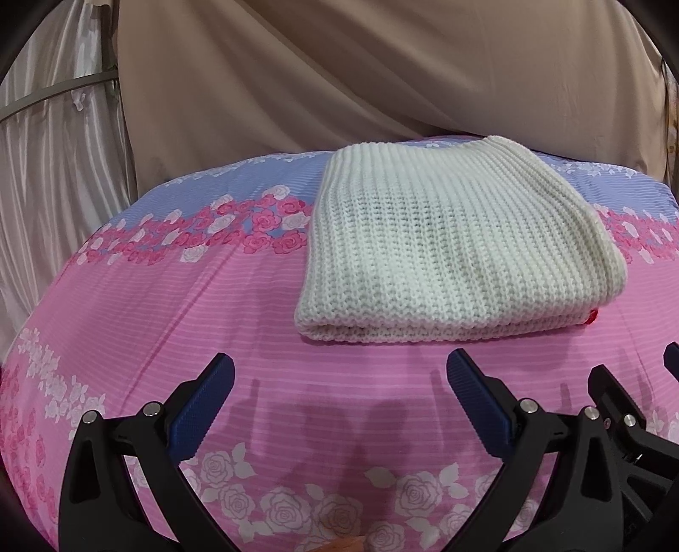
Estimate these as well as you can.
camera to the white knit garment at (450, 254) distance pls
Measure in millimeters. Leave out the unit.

139

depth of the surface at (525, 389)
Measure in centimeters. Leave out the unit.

11.0

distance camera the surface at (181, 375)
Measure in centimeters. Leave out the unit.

15.0

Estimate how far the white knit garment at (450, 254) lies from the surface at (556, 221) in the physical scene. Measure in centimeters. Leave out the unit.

8.7

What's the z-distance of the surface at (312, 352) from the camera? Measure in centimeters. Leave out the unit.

15.4

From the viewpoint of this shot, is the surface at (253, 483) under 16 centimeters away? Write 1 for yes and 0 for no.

1

